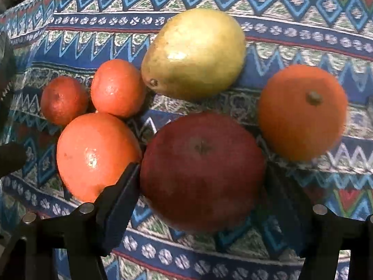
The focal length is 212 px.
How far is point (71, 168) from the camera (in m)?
0.113
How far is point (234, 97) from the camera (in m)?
0.170
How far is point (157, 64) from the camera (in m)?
0.123
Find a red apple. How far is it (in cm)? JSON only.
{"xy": [202, 172], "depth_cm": 9.0}
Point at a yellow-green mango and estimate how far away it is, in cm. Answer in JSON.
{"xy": [195, 56], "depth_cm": 12.1}
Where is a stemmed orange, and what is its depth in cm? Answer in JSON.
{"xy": [301, 110], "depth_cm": 10.9}
